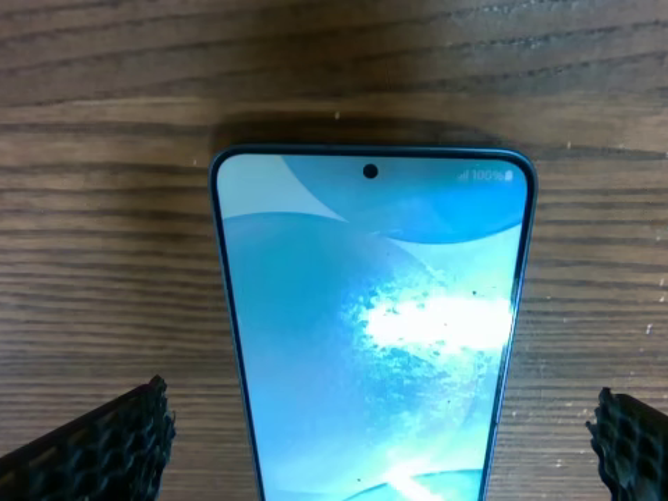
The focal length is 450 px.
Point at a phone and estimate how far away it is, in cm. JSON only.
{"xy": [375, 234], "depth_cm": 10.7}
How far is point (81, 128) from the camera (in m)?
0.109
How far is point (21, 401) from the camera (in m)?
0.147
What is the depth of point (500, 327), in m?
0.119
